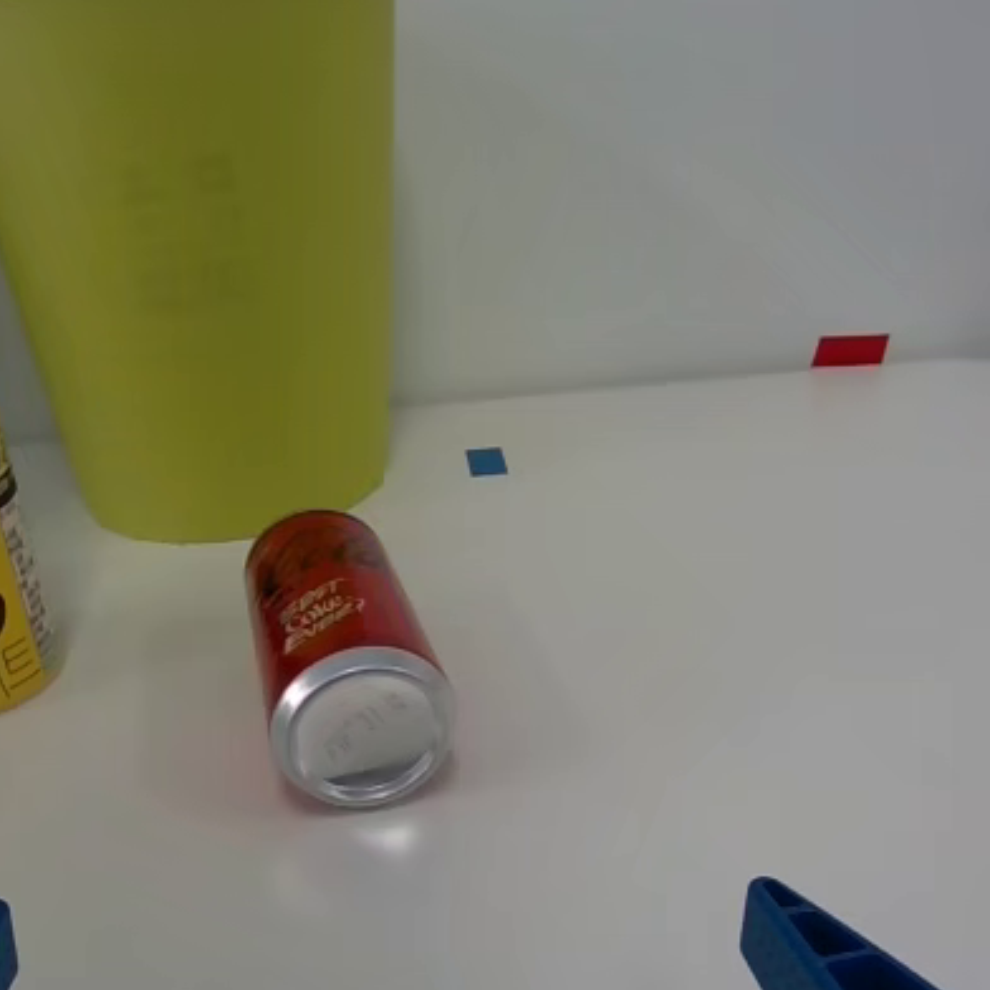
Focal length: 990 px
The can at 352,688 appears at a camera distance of ten inches.
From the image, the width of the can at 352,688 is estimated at two inches.
